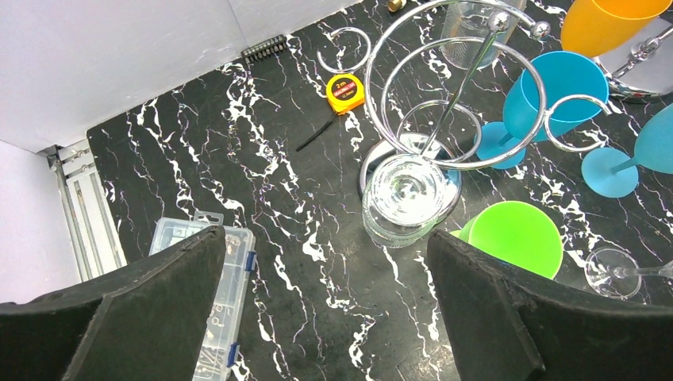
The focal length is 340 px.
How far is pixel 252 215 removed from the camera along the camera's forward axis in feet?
1.666

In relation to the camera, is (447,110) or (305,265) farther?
(305,265)

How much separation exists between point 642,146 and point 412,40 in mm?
347

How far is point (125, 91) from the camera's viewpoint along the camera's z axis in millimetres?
541

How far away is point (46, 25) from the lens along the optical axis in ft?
1.328

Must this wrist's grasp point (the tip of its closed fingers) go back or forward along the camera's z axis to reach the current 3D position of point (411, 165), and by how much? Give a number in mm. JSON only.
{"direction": "forward", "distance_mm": 110}

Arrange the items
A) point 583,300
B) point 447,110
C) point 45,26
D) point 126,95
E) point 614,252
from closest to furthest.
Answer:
point 583,300, point 447,110, point 45,26, point 614,252, point 126,95

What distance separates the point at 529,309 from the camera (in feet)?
0.243

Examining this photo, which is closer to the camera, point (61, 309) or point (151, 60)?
point (61, 309)

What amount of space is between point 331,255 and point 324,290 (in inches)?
1.86

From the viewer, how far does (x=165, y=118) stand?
0.561m

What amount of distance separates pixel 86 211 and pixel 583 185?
2.503ft

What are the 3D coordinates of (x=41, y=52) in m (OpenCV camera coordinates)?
(-0.366, -0.179, 0.430)

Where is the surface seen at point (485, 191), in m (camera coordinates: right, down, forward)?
(0.223, -0.003, 0.491)

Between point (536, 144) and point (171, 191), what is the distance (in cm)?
55.5

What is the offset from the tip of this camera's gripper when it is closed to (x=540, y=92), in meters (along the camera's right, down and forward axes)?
(0.175, -0.101, 0.129)

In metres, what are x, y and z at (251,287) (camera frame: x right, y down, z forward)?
(-0.111, 0.132, 0.482)

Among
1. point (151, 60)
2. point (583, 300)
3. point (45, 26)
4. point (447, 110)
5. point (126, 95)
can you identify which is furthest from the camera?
point (126, 95)

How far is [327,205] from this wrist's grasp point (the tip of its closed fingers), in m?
0.354

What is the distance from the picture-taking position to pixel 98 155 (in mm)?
552

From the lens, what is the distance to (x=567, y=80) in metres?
0.376

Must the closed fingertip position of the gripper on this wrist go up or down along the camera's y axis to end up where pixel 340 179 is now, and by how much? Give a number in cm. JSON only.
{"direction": "up", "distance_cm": 3.8}

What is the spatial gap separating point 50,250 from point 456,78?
68.2 cm

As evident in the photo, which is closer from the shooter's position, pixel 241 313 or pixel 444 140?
pixel 241 313

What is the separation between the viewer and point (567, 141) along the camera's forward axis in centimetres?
50.0

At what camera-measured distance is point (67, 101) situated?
0.511 meters

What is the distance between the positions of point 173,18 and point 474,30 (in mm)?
392
